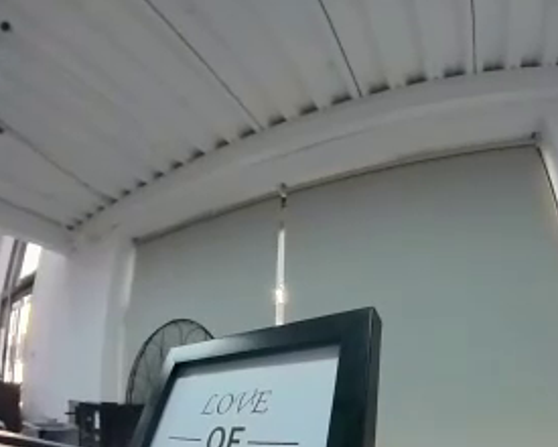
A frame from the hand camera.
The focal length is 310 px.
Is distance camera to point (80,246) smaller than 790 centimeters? yes
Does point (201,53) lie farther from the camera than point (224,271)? no
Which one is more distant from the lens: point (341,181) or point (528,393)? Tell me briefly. Farther: point (341,181)
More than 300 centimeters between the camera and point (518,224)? no
